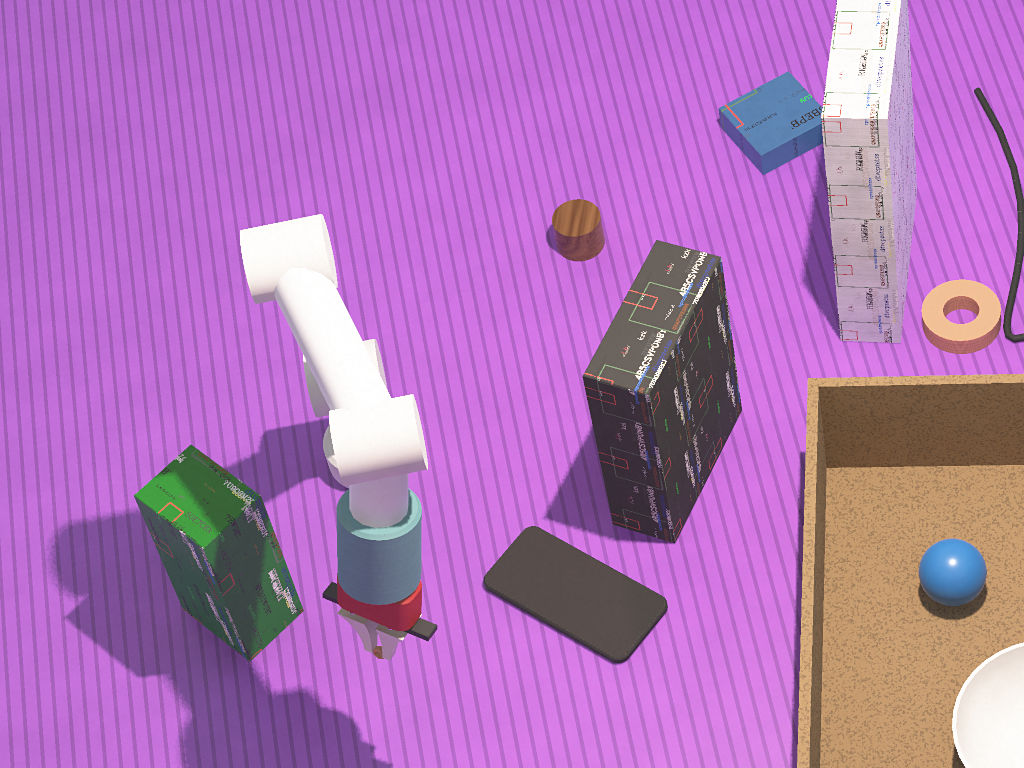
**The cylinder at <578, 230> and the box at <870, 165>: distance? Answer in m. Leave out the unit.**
0.36

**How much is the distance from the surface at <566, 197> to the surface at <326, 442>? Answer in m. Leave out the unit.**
0.36

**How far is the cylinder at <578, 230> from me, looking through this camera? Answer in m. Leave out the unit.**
2.63

